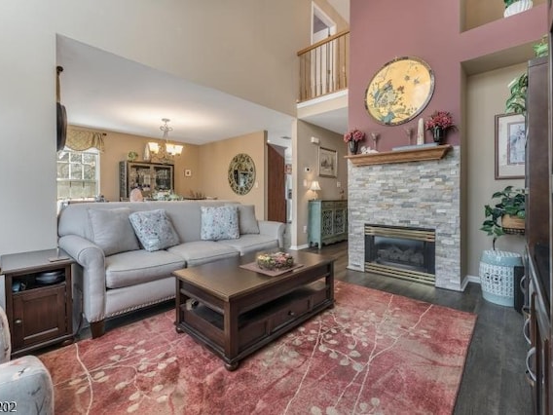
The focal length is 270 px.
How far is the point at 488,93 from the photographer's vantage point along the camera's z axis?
3197mm

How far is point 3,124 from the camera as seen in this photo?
217 cm

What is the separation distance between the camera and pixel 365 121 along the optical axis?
372 centimetres

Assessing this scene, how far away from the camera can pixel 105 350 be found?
6.00ft

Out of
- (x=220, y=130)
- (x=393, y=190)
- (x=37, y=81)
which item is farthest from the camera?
(x=220, y=130)

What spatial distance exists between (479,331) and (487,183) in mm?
1916

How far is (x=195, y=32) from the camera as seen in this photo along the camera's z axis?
3434 millimetres

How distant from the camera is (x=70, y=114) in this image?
15.7 feet

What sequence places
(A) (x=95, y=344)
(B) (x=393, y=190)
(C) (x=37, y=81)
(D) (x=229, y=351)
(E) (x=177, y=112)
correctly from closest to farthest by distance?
(D) (x=229, y=351) → (A) (x=95, y=344) → (C) (x=37, y=81) → (B) (x=393, y=190) → (E) (x=177, y=112)

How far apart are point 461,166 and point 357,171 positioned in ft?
3.96

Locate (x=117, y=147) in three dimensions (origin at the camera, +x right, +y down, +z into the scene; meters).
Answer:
(-3.73, -1.40, 6.33)

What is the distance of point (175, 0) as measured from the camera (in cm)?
323

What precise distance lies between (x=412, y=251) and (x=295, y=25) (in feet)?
14.3

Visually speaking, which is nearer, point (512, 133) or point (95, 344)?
point (95, 344)

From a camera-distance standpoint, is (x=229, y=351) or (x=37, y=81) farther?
(x=37, y=81)

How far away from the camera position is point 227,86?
381 cm

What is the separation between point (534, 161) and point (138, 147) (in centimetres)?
720

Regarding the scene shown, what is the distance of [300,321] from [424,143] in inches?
98.3

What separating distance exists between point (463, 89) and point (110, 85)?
4.42 metres

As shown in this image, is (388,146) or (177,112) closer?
(388,146)

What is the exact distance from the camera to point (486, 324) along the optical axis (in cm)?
221

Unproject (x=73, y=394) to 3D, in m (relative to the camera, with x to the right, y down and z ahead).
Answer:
(-1.07, 0.99, 1.43)

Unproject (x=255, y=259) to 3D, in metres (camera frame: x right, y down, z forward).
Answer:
(-0.19, 0.47, 2.44)
